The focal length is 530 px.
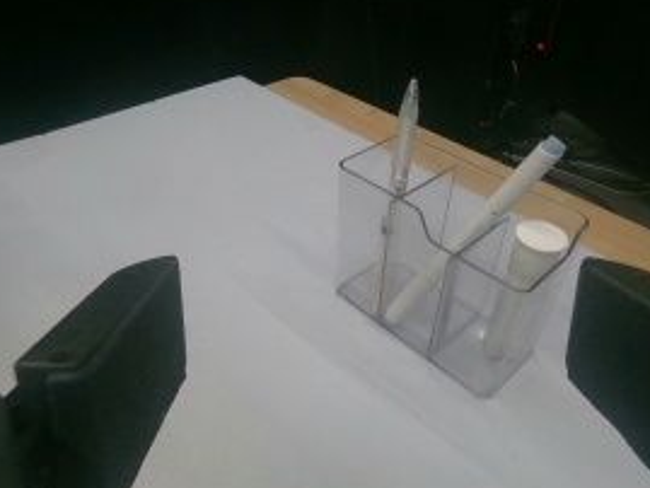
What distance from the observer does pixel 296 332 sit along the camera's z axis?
0.339 meters

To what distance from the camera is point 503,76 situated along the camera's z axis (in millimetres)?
1864

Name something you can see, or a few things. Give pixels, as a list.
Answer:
- white tube [518,283]

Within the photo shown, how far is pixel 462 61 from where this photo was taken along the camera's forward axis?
168.0cm

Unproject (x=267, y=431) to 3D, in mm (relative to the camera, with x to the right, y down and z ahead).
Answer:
(-31, 102, 282)

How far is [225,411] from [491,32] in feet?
5.270

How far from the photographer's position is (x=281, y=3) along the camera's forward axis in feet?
4.820

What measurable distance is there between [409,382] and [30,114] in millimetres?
1069

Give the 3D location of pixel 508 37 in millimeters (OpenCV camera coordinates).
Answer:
(627, -705, 1805)

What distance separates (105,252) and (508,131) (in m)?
1.876

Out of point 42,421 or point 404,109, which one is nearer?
point 42,421

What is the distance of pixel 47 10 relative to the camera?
1030 mm

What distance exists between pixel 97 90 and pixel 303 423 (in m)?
1.111

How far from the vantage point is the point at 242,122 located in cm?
57.6

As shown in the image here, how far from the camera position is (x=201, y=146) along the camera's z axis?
53.0 centimetres

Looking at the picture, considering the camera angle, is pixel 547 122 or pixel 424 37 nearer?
pixel 424 37

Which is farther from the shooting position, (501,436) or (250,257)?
(250,257)

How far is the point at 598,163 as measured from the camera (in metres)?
1.980
